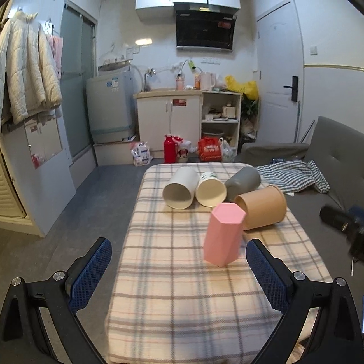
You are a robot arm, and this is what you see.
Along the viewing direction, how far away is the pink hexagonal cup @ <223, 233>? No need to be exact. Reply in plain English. The depth of the pink hexagonal cup @ <223, 233> is 23cm.
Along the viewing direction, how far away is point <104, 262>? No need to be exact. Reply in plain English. The depth of point <104, 262> is 9cm.
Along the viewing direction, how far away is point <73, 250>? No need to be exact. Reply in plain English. The depth of point <73, 250> is 84cm.
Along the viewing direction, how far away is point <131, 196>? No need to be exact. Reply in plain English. The depth of point <131, 196> is 138cm.
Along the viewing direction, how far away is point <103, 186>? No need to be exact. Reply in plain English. The depth of point <103, 186> is 152cm.
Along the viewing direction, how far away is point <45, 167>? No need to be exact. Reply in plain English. The depth of point <45, 167> is 97cm.
